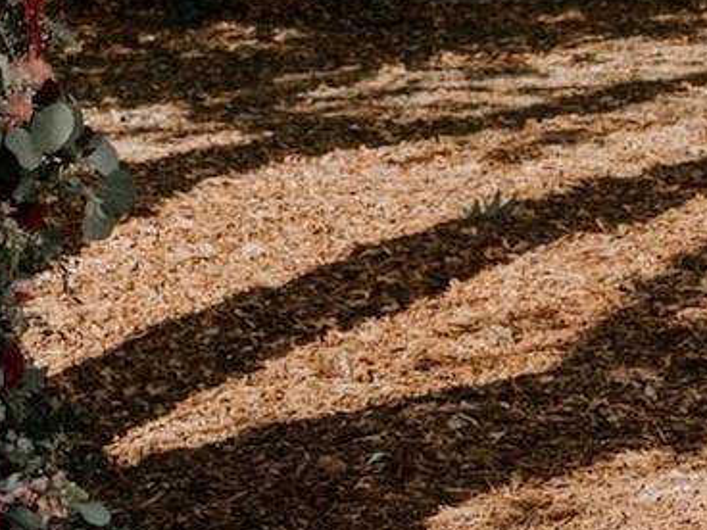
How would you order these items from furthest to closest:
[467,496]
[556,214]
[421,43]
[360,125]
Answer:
[421,43]
[360,125]
[556,214]
[467,496]

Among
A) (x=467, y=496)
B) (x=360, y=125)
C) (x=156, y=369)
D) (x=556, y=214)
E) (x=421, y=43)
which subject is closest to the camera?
(x=467, y=496)

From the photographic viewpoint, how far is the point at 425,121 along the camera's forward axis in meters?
7.42

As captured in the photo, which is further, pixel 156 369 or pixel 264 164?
pixel 264 164

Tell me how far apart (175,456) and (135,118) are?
3288 millimetres

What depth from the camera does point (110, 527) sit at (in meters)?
4.09

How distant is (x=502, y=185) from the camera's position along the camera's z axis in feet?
21.3

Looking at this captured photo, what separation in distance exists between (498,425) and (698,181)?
214cm

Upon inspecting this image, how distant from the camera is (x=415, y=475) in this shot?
439 centimetres

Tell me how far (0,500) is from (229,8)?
20.0 feet

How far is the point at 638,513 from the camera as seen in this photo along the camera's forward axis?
417cm

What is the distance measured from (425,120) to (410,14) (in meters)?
2.10

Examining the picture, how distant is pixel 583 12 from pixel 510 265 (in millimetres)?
4032

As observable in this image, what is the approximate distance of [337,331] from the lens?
5.28m

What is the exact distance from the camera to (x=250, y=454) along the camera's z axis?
4.53 m

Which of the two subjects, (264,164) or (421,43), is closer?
(264,164)

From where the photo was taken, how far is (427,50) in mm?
8749

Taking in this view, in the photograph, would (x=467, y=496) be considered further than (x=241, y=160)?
No

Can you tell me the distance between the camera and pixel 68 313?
5412mm

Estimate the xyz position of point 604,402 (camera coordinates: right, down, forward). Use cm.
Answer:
(63, 34, 477)

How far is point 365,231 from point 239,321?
2.77 ft

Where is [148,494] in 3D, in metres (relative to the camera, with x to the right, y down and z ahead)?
(-0.47, 0.53, 4.33)

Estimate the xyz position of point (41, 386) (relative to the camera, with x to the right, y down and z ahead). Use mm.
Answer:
(-664, 261, 3948)
